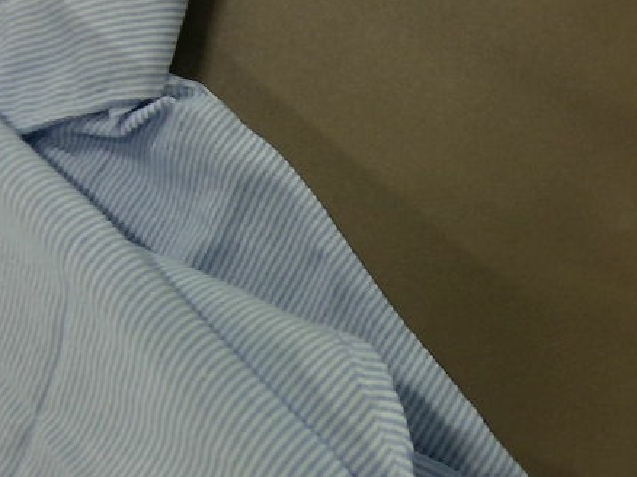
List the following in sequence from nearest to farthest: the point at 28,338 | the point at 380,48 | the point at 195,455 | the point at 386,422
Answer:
the point at 386,422
the point at 195,455
the point at 380,48
the point at 28,338

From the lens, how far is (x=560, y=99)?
0.614 ft

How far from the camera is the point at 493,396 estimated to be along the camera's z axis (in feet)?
0.62

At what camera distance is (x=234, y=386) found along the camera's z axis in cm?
17.9

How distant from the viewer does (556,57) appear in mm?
188

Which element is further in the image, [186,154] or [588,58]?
[186,154]

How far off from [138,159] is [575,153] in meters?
0.14

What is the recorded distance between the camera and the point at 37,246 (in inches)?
8.64

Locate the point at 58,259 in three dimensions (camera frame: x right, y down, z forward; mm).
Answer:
(-81, 7, 213)

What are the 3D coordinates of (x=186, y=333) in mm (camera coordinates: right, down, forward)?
(-37, 27, 189)

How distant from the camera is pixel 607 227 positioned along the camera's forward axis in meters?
0.18

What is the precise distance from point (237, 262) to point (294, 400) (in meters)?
0.06

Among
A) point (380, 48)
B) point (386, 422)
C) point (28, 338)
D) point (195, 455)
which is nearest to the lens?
point (386, 422)

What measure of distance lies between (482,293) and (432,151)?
44 mm

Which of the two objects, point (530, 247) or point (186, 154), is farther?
point (186, 154)

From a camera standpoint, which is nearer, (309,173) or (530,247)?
(530,247)

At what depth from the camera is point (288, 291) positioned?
0.21 m

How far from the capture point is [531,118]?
19.0cm

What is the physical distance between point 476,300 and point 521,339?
17mm

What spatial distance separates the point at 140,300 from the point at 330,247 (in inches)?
2.29

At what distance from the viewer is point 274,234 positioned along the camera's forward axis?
0.21 m

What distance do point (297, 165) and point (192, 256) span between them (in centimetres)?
4.5

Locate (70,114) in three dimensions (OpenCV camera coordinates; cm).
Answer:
(-8.2, -4.1, 22.9)
